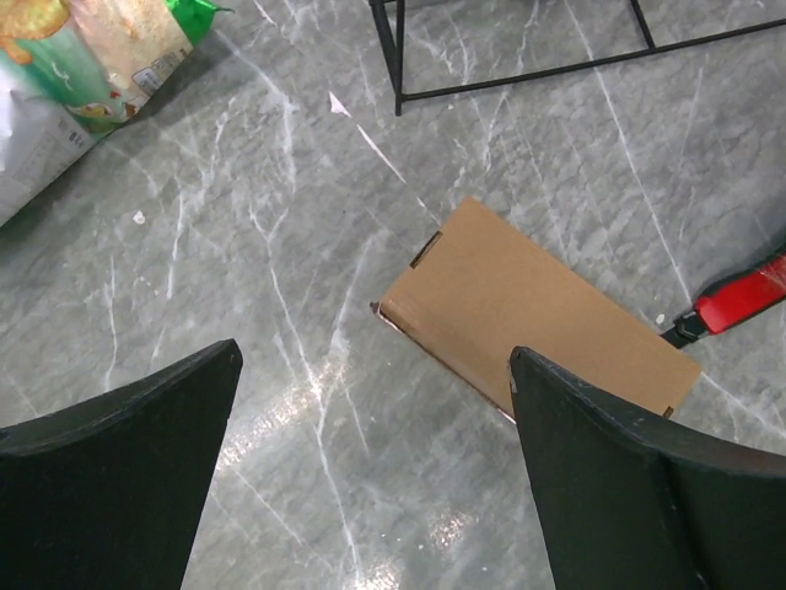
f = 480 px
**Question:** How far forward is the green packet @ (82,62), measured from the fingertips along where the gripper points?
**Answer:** 0.22 meters

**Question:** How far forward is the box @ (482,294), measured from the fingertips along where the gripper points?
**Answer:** 0.11 meters

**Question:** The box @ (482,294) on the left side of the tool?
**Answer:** nope

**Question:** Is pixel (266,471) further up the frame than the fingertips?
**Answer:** nope

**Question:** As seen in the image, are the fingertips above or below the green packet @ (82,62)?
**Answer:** below

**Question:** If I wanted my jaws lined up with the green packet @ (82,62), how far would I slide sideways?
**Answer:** left 0.19 meters

